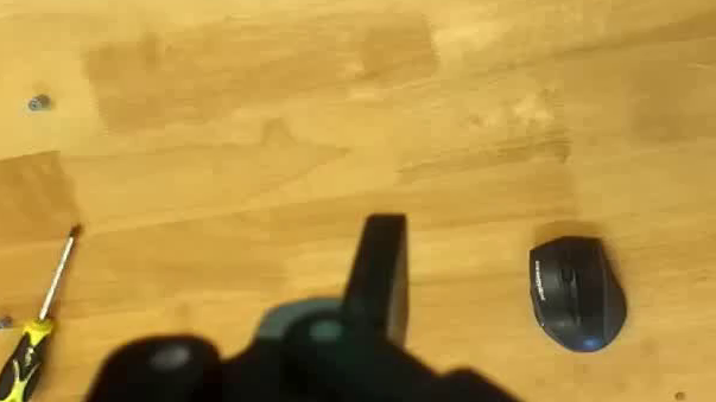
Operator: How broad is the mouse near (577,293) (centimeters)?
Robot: Approx. 7.0cm
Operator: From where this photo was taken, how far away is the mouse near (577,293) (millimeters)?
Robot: Approx. 660mm
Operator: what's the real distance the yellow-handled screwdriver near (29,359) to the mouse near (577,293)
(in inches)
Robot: Approx. 18.8in
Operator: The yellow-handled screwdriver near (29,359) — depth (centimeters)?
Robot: Approx. 75.5cm
